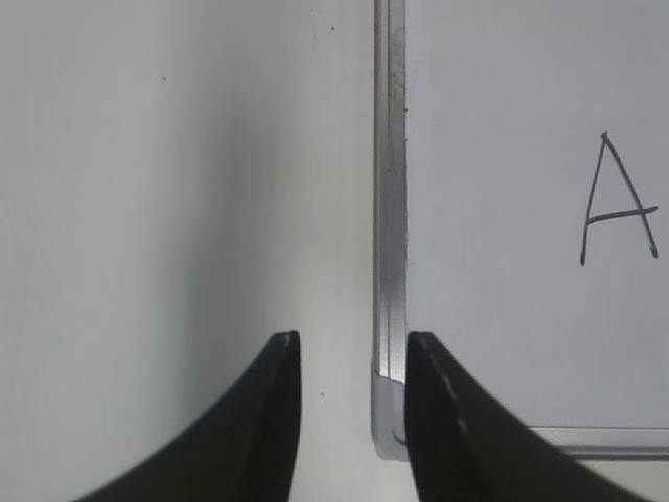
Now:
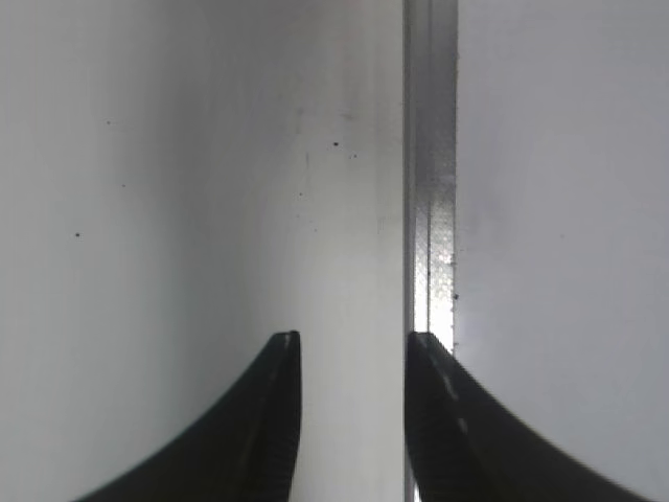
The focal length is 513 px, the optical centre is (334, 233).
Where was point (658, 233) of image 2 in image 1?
[521, 78]
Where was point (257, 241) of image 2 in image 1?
[273, 82]
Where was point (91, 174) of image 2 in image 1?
[169, 39]
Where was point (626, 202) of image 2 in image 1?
[501, 59]
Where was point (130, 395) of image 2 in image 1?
[180, 183]
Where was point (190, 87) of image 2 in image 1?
out of view
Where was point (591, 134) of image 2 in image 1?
[476, 20]
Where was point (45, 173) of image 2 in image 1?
[139, 38]
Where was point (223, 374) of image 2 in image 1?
[245, 169]
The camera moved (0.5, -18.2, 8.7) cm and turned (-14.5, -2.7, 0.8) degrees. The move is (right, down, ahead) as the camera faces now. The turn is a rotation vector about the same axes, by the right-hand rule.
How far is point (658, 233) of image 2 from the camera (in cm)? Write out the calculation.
In image 1: (521, 78)
Lens distortion: small
Corrected for the turn = (521, 78) rotated by (14.5, 2.7, -0.8) degrees = (571, -87)
Parallax in y = -87 - 233 = -320 px
Pixels from centre = -87 - 233 = -320 px
Depth = (focal length * move down - pixels from centre * move ahead) / parallax = (513 * (-18.2) - (-320) * 8.7) / (-320) = (-9336.6 - (-2784)) / (-320) = -6552.6 / (-320) = 20.5 cm
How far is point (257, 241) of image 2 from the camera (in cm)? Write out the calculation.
In image 1: (273, 82)
Lens distortion: small
Corrected for the turn = (273, 82) rotated by (14.5, 2.7, -0.8) degrees = (289, -72)
Parallax in y = -72 - 241 = -313 px
Pixels from centre = -72 - 233 = -305 px
Depth = (focal length * move down - pixels from centre * move ahead) / parallax = (513 * (-18.2) - (-305) * 8.7) / (-313) = (-9336.6 - (-2653.5)) / (-313) = -6683.1 / (-313) = 21.4 cm
